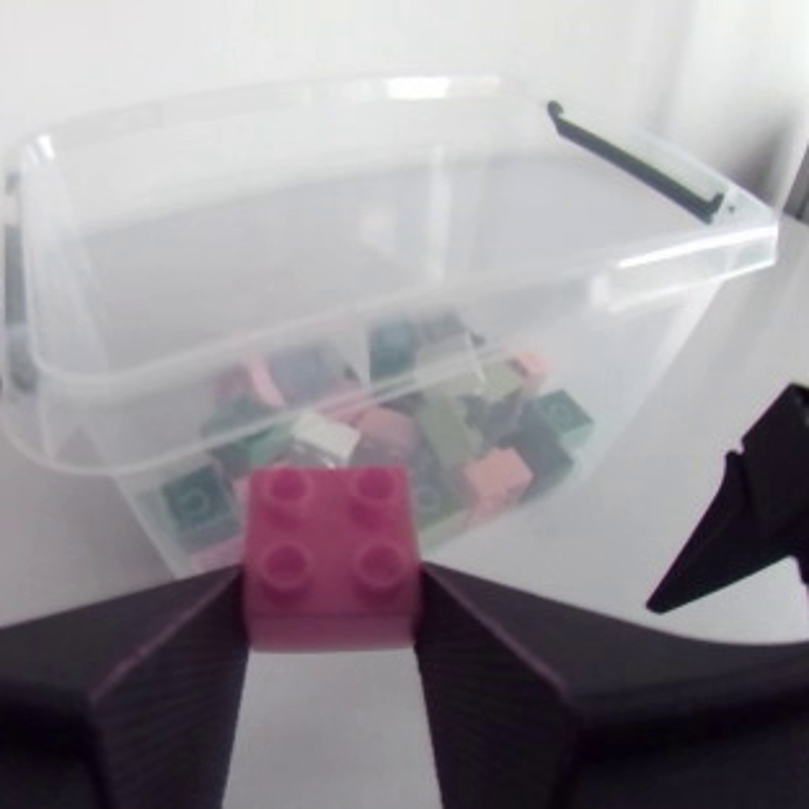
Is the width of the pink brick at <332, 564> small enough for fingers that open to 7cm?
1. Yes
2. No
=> 1
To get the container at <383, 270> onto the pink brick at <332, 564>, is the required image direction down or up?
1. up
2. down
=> 2
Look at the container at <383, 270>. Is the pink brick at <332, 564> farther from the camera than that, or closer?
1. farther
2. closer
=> 2
